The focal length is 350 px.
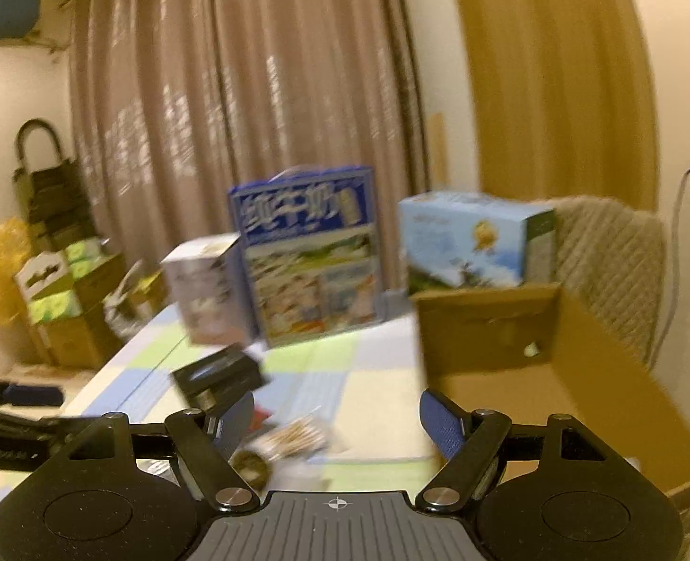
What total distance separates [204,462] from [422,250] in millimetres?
639

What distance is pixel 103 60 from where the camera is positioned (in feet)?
4.380

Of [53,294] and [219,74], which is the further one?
[219,74]

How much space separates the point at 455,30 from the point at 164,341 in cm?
92.9

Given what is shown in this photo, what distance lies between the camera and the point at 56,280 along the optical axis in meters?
1.193

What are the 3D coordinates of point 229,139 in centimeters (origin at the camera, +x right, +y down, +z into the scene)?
(-52.2, -65.1, 147.4)

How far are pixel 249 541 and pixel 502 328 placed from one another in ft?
1.518

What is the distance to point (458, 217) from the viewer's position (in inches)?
22.58

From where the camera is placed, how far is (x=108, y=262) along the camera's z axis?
124.9cm

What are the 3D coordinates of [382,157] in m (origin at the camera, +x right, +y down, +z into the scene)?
(0.160, -0.527, 1.455)

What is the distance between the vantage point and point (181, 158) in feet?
5.074

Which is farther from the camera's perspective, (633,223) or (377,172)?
(377,172)

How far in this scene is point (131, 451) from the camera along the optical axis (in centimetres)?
6.1

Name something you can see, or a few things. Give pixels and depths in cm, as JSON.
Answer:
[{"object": "swab bag", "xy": [295, 437], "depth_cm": 38.6}, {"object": "open cardboard box", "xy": [551, 361], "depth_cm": 45.6}]

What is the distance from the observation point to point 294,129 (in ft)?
4.846

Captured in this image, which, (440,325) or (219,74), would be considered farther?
(219,74)

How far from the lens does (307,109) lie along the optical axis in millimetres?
1452

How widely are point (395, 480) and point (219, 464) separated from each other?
327 millimetres
